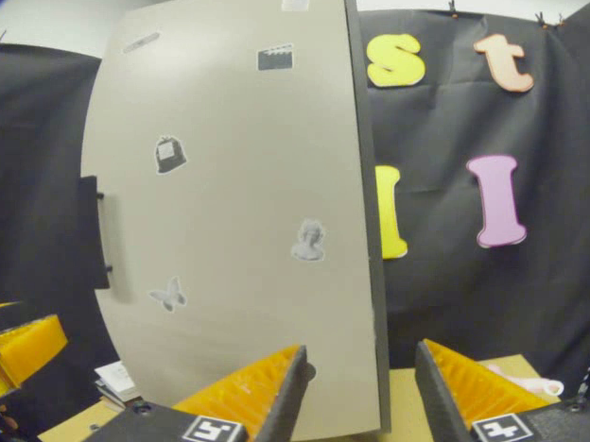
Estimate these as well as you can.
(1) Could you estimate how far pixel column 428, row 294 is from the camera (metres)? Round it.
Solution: 0.71 metres
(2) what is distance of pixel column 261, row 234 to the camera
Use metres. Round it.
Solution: 0.33 metres
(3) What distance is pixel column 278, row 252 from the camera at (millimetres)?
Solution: 325 millimetres
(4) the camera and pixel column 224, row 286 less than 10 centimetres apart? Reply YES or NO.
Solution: NO
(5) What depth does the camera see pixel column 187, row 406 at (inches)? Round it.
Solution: 3 inches
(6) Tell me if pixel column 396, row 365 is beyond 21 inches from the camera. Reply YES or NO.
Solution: YES
